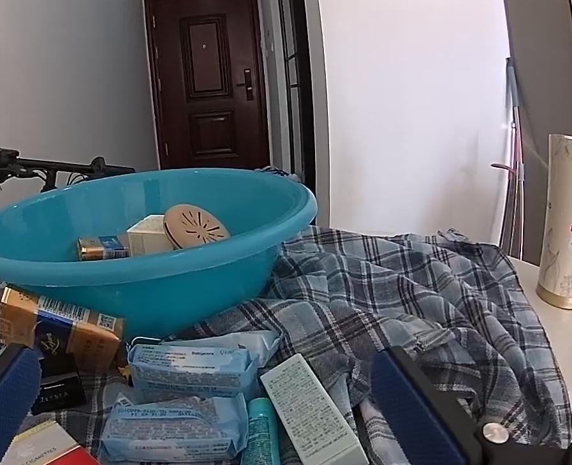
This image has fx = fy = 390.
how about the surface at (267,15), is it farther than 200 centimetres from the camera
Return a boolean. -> True
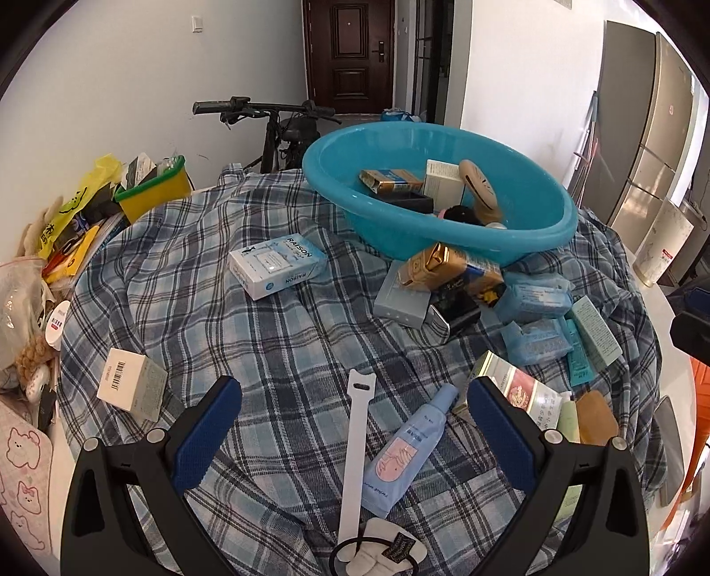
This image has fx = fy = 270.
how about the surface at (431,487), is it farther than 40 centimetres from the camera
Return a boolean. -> False
